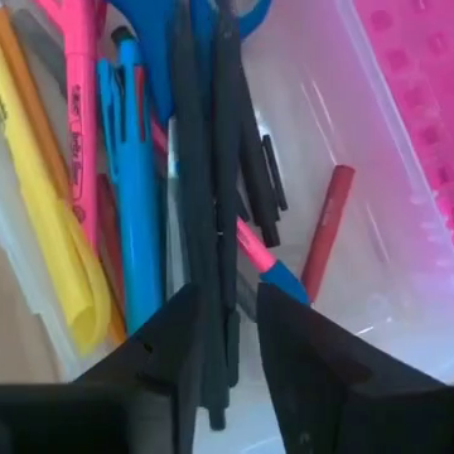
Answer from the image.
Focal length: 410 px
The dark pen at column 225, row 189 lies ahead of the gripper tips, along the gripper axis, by 41 millimeters.
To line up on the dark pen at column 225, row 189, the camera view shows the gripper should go up.
